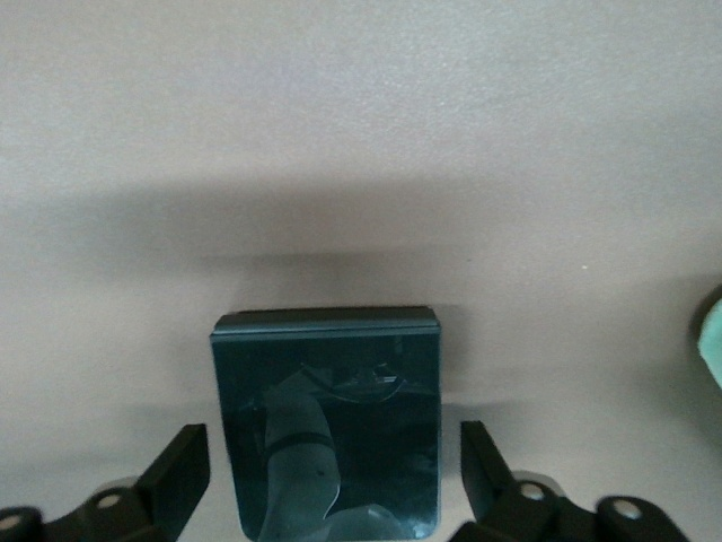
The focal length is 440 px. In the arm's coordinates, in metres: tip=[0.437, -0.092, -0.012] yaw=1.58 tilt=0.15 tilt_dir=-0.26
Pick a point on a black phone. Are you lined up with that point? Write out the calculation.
Black phone: at (328, 420)
Going straight down, the gripper lands at: (334, 431)
Gap right in the image ~ 0.001 m
Gap up in the image ~ 0.022 m
Image right, in the arm's axes = (cos(yaw), sin(yaw)) = (cos(1.58), sin(1.58)) = (-0.009, 1.000)
Image up, in the arm's axes = (-sin(yaw), cos(yaw)) = (-1.000, -0.009)
Move = gap right * image right + gap up * image up = 0.001 * (-0.009, 1.000) + 0.022 * (-1.000, -0.009) = (-0.022, 0.001) m
New position = tip + move = (0.437, -0.092) + (-0.022, 0.001) = (0.415, -0.091) m
Length of the move = sqrt((-0.022)**2 + 0.001**2) = 0.022 m
Lined up (within 0.02 m)? 0.022 >= 0.02, so no
